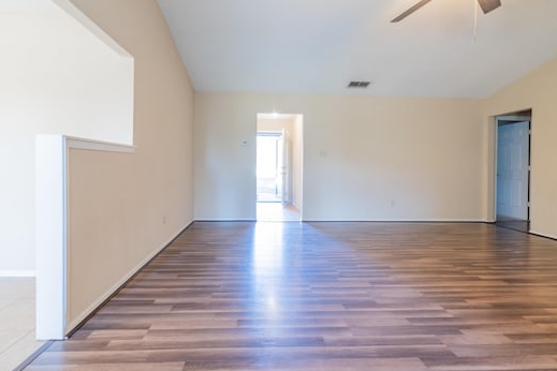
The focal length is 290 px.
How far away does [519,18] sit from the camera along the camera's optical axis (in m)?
3.61

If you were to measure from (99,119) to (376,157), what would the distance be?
4.68 m

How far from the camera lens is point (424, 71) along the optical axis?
4781 mm

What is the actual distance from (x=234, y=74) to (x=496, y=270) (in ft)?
14.4

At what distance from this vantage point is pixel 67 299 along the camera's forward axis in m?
1.79

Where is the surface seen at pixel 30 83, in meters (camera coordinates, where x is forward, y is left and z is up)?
(2.69, 2.37, 0.99)

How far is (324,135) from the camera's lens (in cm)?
560

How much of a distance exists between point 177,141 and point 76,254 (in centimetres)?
267

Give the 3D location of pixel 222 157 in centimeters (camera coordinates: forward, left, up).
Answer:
(554, 107, 56)

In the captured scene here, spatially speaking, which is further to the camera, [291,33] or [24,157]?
[291,33]

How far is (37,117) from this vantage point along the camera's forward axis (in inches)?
107

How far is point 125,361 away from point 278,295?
3.80 ft

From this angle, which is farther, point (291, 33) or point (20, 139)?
point (291, 33)

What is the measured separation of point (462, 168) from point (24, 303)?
6.73 metres

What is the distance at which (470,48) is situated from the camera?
4196 millimetres

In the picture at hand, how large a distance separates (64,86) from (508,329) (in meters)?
4.09

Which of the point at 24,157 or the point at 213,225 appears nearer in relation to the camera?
the point at 24,157

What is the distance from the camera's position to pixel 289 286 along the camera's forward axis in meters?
2.58

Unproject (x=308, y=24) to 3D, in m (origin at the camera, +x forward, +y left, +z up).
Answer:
(3.60, -0.38, 2.06)

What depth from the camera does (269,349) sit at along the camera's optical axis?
1719 millimetres

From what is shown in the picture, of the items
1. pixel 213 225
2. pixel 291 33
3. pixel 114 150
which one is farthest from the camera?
pixel 213 225

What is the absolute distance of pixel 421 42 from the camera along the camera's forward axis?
403 centimetres

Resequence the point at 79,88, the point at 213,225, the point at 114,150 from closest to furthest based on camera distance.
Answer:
the point at 114,150 < the point at 79,88 < the point at 213,225
